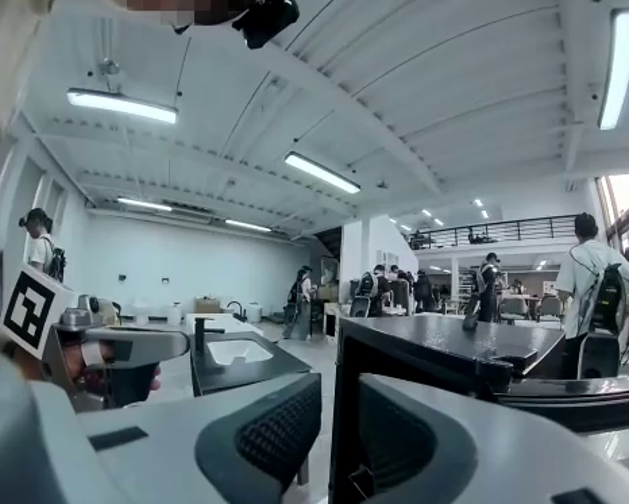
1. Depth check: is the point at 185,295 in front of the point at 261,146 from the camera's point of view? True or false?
False
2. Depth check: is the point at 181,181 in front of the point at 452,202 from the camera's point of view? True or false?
False
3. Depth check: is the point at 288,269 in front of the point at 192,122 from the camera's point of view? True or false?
False
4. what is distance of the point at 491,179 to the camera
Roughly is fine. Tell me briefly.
Close to 7 feet.
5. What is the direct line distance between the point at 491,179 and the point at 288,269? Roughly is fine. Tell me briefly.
I get 16 feet.
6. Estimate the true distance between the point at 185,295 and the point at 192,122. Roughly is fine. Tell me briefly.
The distance is about 14 feet.
